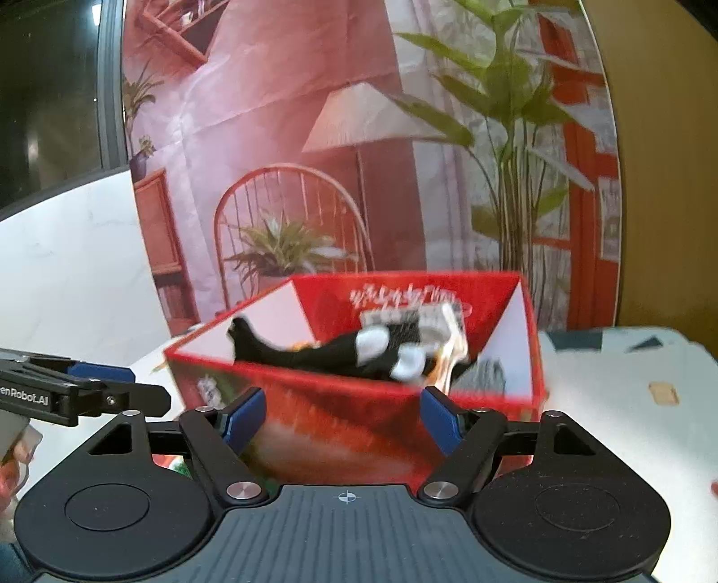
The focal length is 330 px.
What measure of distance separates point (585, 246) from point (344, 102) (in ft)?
1.701

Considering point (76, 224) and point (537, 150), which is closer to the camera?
point (537, 150)

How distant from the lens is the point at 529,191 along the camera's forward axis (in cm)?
48.5

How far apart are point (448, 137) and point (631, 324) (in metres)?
0.492

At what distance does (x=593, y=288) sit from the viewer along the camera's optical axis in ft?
1.606

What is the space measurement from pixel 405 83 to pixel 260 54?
13.25 inches

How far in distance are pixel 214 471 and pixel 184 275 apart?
3.078 ft

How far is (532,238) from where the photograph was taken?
51.6cm

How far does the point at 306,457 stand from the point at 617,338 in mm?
477

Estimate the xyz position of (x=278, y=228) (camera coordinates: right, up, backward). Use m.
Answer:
(-0.142, 0.185, -0.714)

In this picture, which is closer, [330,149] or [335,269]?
[330,149]

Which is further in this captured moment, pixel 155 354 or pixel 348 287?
pixel 155 354

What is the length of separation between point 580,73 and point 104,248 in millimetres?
1417

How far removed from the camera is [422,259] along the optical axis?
24.57 inches

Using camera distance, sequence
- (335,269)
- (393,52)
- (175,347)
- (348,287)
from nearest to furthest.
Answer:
(175,347)
(348,287)
(393,52)
(335,269)

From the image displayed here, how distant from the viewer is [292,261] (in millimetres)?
734

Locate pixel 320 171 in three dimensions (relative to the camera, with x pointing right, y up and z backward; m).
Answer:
(-0.047, 0.281, -0.625)

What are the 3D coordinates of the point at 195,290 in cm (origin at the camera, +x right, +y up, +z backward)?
(-41.8, 6.4, -88.6)

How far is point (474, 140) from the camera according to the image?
494 mm

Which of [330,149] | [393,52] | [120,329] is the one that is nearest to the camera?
[393,52]

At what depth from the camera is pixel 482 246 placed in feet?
1.855

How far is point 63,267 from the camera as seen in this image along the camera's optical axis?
0.884 meters

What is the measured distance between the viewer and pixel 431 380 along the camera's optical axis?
0.220m
